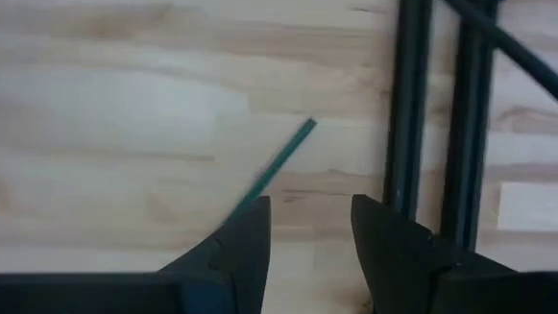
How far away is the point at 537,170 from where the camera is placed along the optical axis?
0.891 ft

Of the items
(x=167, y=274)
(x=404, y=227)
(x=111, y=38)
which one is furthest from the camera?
(x=111, y=38)

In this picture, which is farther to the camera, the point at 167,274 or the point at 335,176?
the point at 335,176

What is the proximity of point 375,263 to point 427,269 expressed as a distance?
27 millimetres

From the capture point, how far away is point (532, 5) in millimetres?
253

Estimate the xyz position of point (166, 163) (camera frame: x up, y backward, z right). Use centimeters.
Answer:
(-0.5, -23.8, -8.6)

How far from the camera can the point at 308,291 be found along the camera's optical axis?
26.1cm

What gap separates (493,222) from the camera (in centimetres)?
27.0

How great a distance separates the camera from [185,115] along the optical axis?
237mm

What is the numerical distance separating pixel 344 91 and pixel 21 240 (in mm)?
269

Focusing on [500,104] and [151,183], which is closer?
[151,183]

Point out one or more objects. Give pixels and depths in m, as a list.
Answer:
- thin pencil (281, 159): 0.249 m
- black frame rail (411, 103): 0.246 m

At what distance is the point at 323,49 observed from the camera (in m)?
0.246

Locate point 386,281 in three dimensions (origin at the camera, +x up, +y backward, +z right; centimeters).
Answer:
(-3.2, -8.0, 2.8)

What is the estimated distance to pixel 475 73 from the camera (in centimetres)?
24.6

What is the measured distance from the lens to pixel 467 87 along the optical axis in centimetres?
24.7

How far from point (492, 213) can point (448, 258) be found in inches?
10.18

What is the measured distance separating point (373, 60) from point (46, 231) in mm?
284
